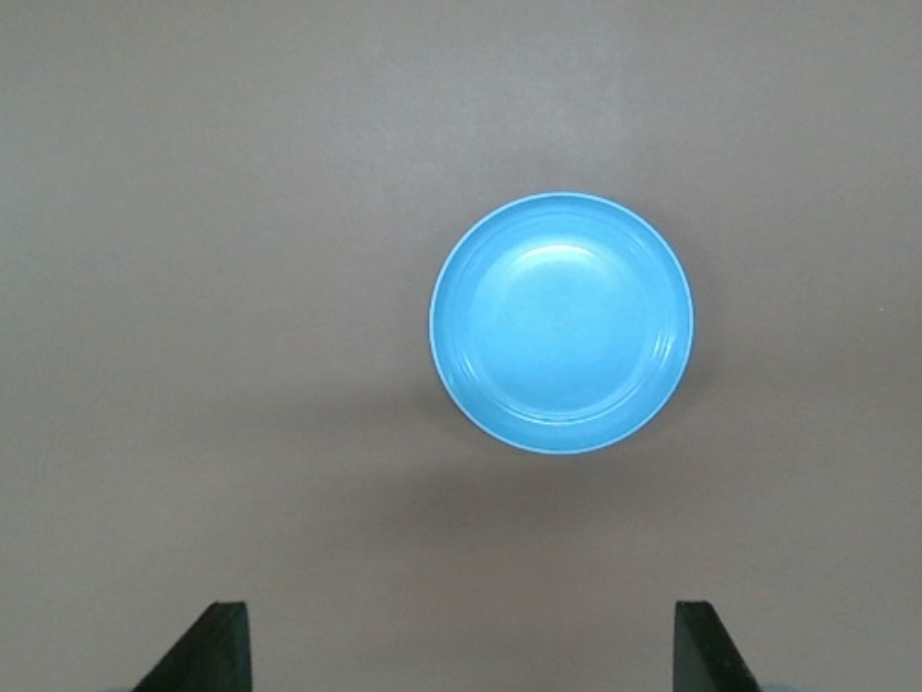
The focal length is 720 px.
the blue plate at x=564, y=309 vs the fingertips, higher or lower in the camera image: Higher
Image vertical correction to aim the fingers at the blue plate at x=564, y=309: Up
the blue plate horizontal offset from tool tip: 5 centimeters to the right
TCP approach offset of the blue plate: 40 centimeters
